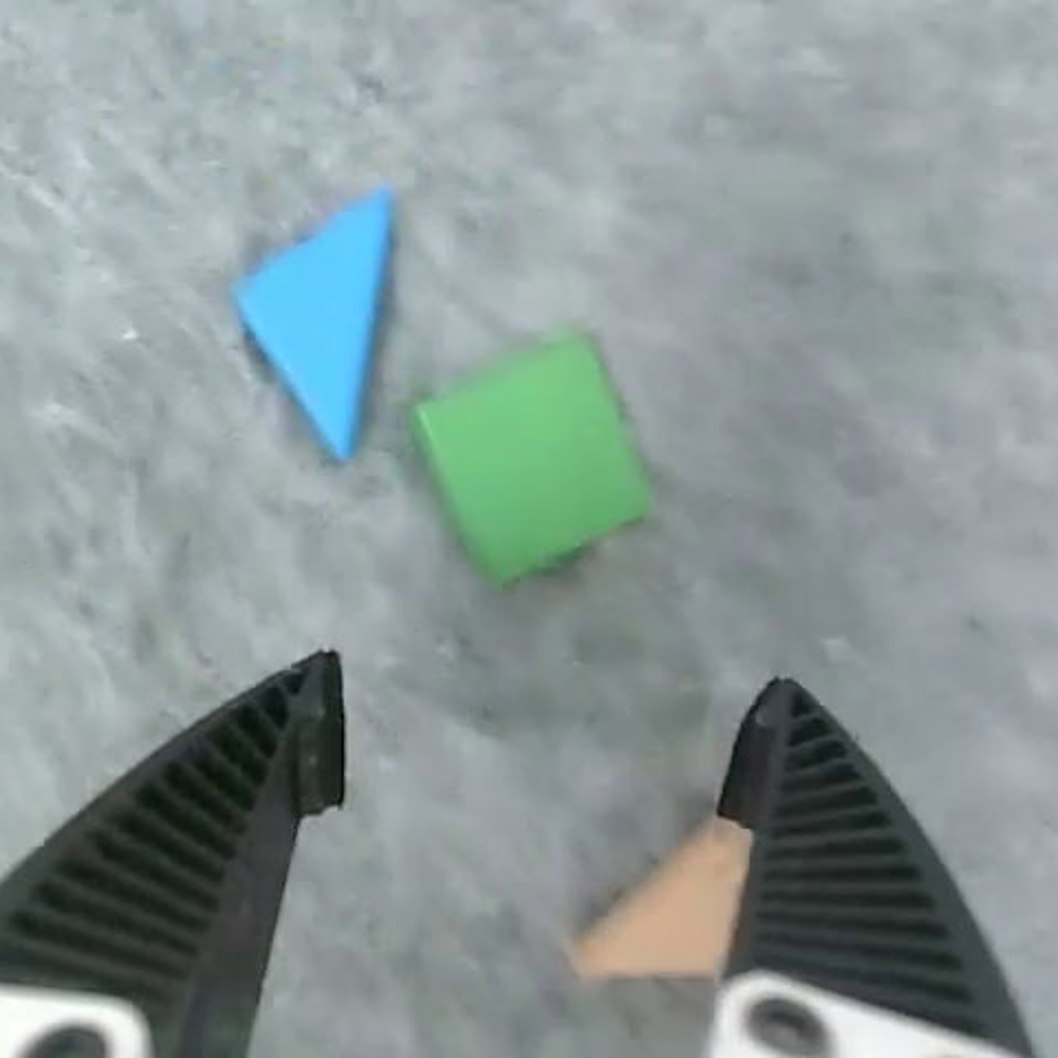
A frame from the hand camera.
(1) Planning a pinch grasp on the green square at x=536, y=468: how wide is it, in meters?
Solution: Around 0.04 m.
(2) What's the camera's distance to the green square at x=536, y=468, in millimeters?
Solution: Around 180 mm.
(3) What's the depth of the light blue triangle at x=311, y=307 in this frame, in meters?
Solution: Around 0.17 m.
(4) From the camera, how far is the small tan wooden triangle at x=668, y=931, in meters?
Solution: Around 0.19 m.
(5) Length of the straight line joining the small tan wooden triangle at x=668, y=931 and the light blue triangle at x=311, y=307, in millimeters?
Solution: Around 135 mm.
